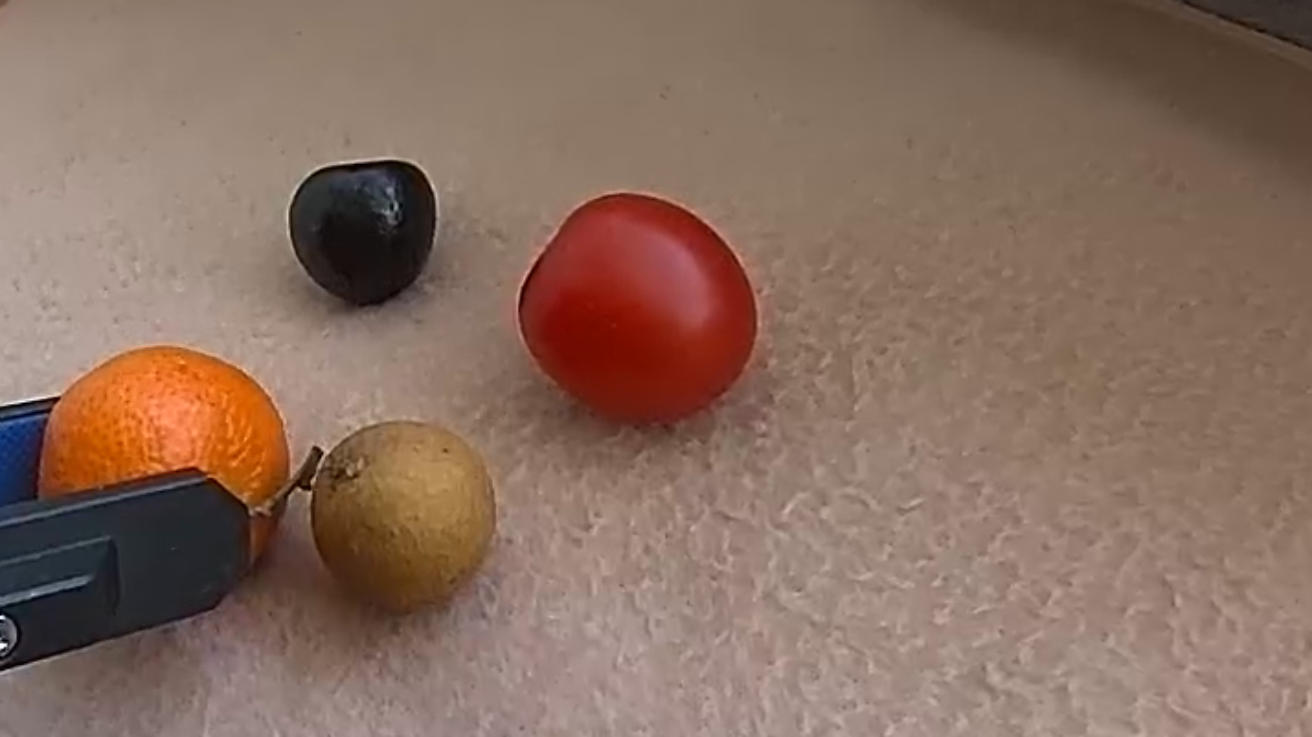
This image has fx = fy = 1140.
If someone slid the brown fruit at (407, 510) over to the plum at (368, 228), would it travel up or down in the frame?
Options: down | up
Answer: up
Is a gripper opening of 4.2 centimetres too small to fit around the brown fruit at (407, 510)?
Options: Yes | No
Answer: No
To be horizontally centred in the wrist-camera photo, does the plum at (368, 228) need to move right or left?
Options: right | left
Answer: right
